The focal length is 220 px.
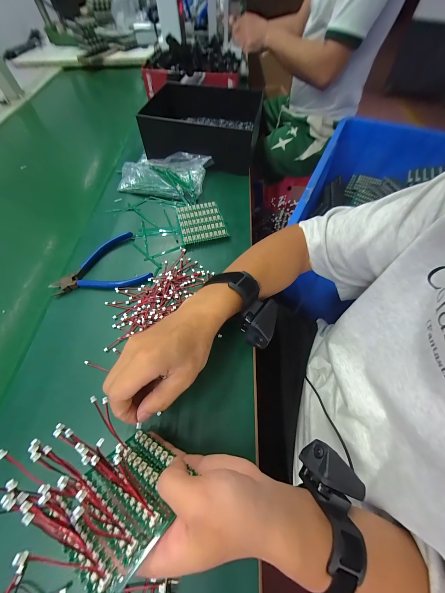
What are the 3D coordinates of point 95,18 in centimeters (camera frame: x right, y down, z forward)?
(-48.9, -107.1, 83.6)

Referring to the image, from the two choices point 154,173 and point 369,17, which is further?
point 369,17

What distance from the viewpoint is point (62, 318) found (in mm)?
332

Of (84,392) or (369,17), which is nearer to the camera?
(84,392)

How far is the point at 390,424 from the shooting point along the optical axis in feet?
0.867

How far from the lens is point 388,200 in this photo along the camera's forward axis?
0.830 ft

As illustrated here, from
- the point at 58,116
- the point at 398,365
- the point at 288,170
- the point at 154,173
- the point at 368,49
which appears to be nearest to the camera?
the point at 398,365

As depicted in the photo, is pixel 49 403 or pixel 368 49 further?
pixel 368 49

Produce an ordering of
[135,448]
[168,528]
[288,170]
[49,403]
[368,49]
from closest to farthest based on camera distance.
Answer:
[168,528], [135,448], [49,403], [368,49], [288,170]

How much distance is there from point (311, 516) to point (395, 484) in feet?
0.477

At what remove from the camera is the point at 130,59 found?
0.936 m

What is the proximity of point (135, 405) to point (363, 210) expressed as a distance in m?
0.331

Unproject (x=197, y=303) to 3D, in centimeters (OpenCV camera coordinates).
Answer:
(-2.8, 0.8, 24.0)

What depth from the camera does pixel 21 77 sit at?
0.938m

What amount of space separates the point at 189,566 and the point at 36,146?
122.9cm

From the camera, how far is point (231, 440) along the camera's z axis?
9.66 inches

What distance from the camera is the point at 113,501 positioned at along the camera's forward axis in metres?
0.167

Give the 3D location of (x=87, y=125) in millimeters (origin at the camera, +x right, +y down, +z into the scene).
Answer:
(-698, -882, 1120)

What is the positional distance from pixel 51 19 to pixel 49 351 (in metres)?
1.454

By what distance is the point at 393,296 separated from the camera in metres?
0.252

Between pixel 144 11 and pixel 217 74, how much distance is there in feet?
2.852

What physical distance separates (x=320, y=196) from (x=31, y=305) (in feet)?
2.662

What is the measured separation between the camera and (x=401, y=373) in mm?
248
